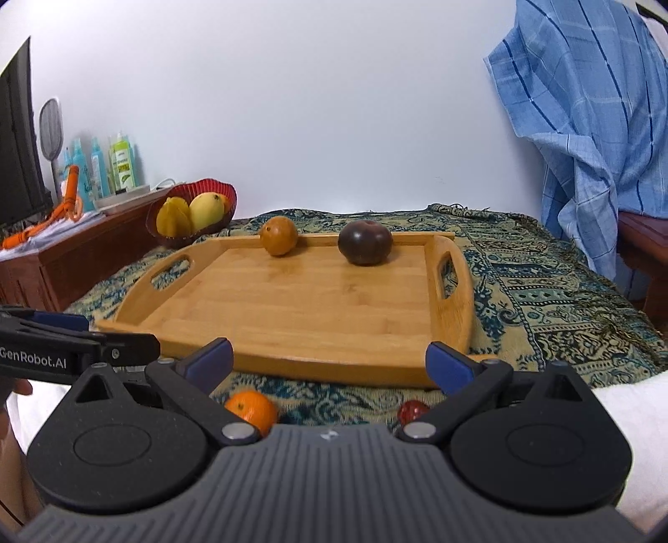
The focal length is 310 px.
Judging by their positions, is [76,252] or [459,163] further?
[459,163]

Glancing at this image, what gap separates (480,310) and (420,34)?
684 millimetres

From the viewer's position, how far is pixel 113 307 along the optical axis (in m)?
0.364

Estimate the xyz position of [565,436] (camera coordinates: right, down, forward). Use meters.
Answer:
(0.049, 0.035, 0.044)

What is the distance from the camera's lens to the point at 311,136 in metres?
0.739

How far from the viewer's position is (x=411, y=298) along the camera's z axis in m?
0.295

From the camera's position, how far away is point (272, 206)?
831 millimetres

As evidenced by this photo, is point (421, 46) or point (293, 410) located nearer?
point (293, 410)

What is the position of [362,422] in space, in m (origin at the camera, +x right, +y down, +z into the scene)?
(0.021, 0.102, 0.187)

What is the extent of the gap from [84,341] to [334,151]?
720 millimetres

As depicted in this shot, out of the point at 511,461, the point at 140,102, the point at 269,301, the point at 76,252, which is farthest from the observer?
the point at 140,102

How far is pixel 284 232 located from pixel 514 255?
0.320 metres

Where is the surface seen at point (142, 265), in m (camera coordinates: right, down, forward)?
(-0.370, -0.003, 0.533)

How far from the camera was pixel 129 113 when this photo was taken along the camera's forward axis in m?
0.793

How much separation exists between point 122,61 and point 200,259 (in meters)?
0.927

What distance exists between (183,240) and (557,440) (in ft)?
2.131

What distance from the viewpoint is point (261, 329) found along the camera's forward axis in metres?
0.276

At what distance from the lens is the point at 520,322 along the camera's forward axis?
0.248 meters

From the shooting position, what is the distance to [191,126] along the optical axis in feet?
2.562

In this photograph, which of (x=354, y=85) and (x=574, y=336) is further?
(x=354, y=85)

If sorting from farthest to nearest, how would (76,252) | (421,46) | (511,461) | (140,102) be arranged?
(140,102) → (421,46) → (76,252) → (511,461)

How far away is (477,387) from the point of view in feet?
0.236

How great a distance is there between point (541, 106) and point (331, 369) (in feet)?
2.403
